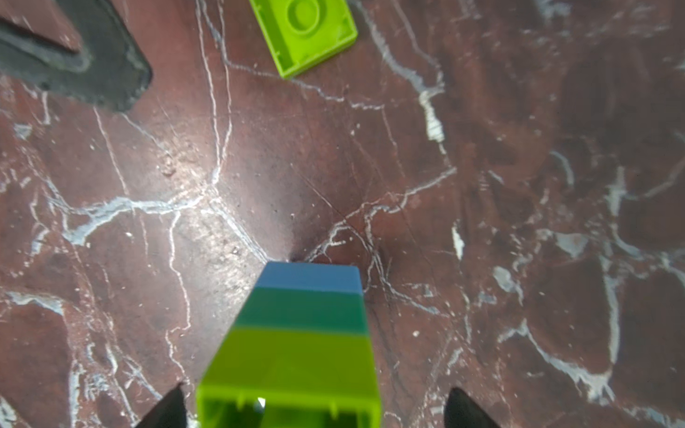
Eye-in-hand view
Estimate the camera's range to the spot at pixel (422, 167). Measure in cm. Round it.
Looks like 14 centimetres.
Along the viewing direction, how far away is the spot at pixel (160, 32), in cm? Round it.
I'd say 13 centimetres.
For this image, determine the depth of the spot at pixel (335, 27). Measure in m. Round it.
That's 0.12 metres.
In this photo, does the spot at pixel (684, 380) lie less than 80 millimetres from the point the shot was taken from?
No
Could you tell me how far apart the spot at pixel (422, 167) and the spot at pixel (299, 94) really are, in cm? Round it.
Close to 6 centimetres.
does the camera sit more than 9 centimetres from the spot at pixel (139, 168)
Yes
